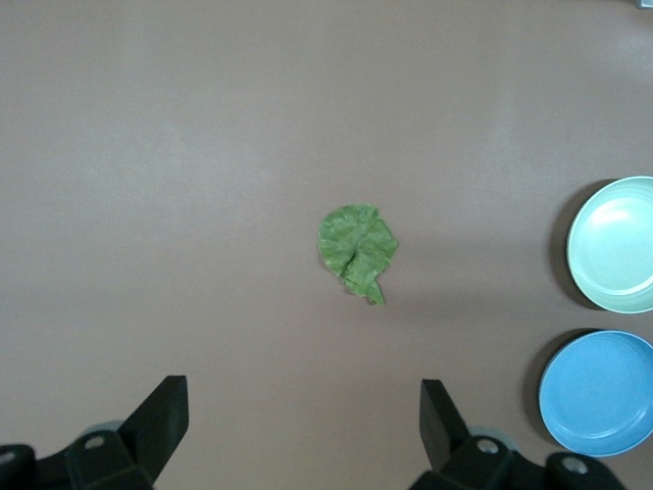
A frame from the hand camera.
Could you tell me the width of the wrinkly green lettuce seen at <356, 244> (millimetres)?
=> 109mm.
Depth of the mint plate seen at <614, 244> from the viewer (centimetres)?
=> 57.7cm.
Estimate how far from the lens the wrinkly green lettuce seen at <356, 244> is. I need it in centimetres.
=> 56.8cm.
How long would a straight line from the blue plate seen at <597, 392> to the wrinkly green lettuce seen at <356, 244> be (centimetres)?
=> 43.8cm.
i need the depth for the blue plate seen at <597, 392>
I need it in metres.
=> 0.602m.
